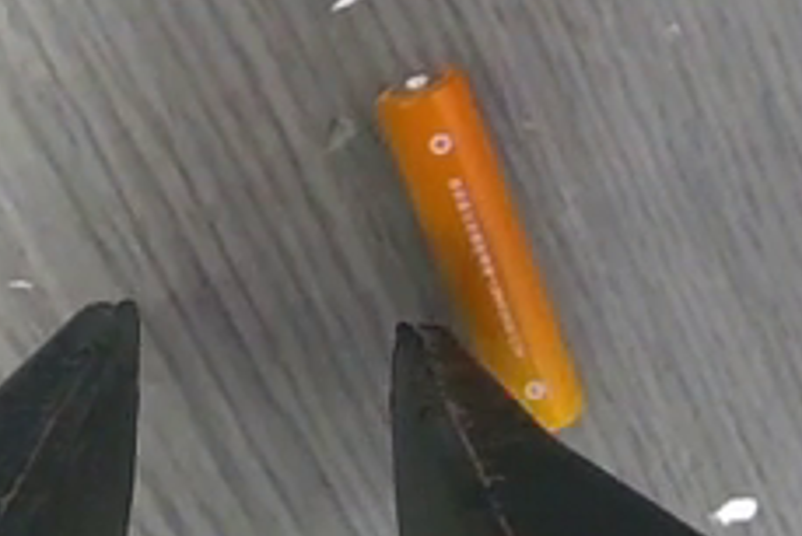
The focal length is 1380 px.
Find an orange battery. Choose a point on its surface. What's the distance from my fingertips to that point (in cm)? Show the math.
Where the fingertips would meet: pixel (259, 340), depth ≈ 14.9 cm
Orange battery: pixel (432, 124), depth ≈ 15.0 cm
Forward = object depth − fingertip depth = 15.0 − 14.9 = 0.1 cm
Right of the fingertips ≈ 1.9 cm
Down from the fingertips ≈ -2.3 cm
Total distance = √(forward² + right² + down²) = √(0.1² + 1.9² + (-2.3)²) = 3.0 cm
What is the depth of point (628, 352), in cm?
16.3
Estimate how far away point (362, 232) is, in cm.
15.8
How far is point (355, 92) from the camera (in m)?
0.154
